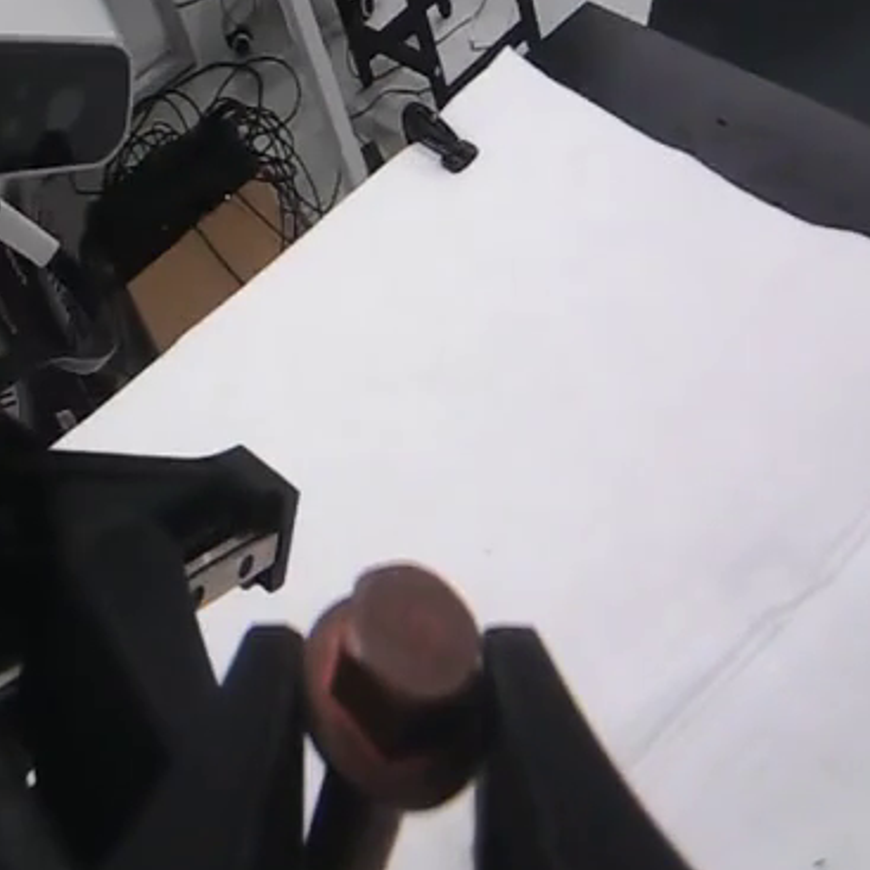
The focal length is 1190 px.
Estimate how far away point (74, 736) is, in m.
0.160
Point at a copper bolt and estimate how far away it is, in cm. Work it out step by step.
Pixel: (394, 653)
Opposite edges: (327, 772), (472, 775)
Size in pixels = sqrt((472 - 327)^2 + (775 - 772)^2) = 145 px
True size ≈ 1.3 cm
Depth = focal length * true size / size in pixels = 1190 * 1.3 / 145 = 10.7 cm
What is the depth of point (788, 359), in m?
0.515
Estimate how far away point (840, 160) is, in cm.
59.1
